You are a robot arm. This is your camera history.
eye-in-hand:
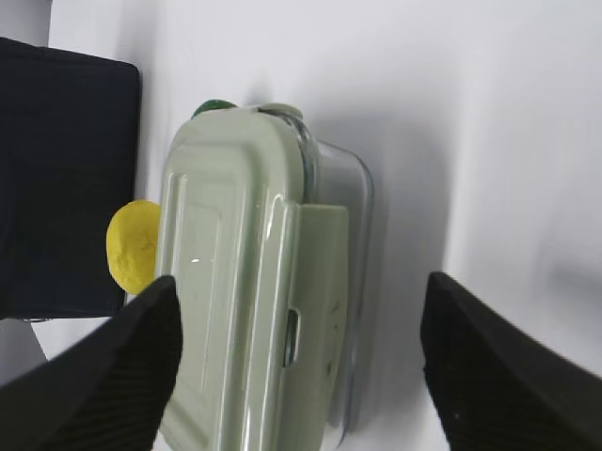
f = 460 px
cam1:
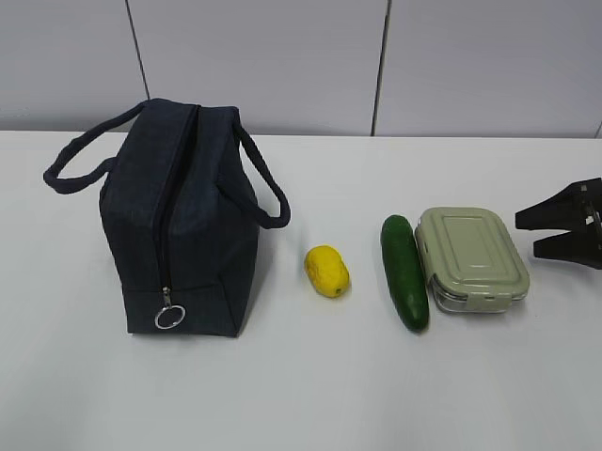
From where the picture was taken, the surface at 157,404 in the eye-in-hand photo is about 0.103 m away.
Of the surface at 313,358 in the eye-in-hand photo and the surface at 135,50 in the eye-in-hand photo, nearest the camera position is the surface at 313,358 in the eye-in-hand photo.
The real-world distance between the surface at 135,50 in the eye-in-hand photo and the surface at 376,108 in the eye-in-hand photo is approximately 0.328 m.
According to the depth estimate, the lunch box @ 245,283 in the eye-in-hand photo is 0.150 m from the camera.
